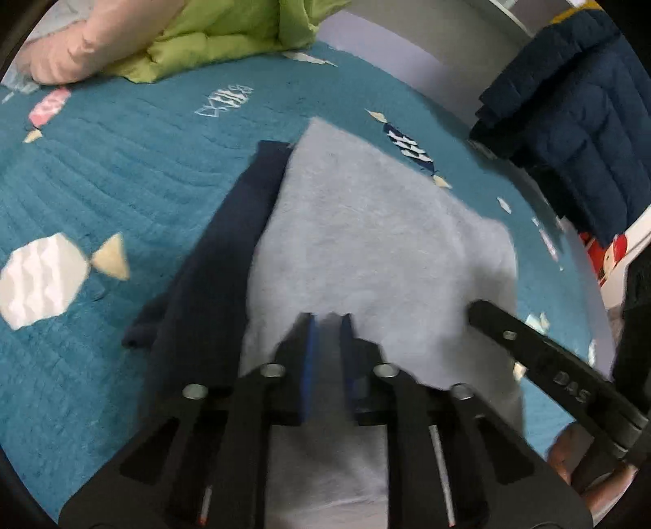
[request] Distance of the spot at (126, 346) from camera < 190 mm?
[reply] yes
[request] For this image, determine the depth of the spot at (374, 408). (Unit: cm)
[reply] 6.4 cm
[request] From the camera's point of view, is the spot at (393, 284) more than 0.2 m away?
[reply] no
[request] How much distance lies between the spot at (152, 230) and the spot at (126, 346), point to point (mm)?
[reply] 78 mm
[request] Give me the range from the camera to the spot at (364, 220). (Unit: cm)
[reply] 15.4 cm
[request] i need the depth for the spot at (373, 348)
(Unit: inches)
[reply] 3.5 in
